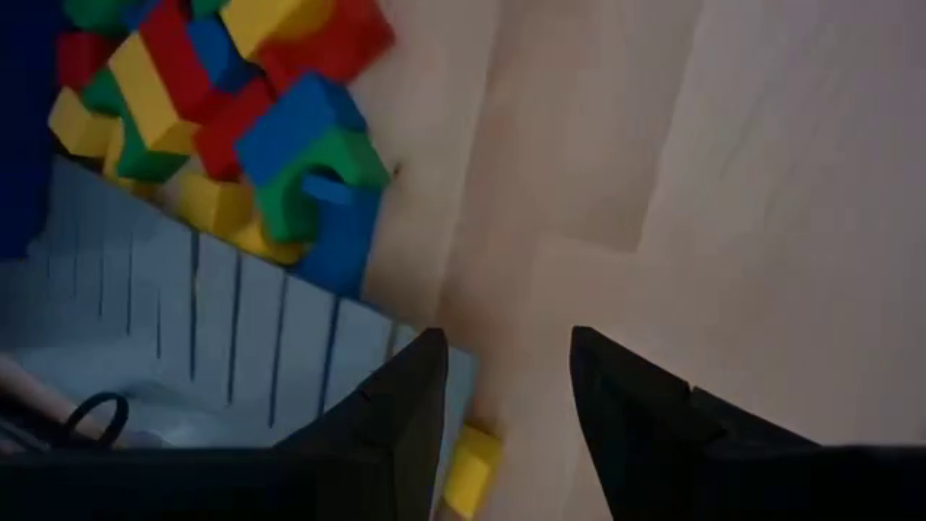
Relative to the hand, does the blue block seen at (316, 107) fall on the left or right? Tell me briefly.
Left, as far as I can tell.

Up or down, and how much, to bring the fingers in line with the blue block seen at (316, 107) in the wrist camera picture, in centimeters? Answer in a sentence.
Moving 5.0 centimetres up aligns it.

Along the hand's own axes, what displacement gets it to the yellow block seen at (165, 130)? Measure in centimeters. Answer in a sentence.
The hand-frame displacement from the fingertips to the yellow block seen at (165, 130) is 17.7 centimetres left, 3.7 centimetres up and 16.9 centimetres forward.

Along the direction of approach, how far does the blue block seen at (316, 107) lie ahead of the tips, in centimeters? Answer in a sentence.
It's 13.9 centimetres.

